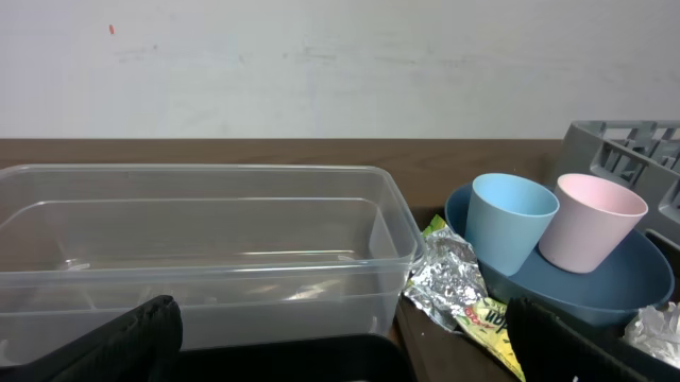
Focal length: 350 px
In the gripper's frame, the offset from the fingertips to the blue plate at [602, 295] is 24.8 cm to the right, 16.0 cm down and 17.9 cm forward.
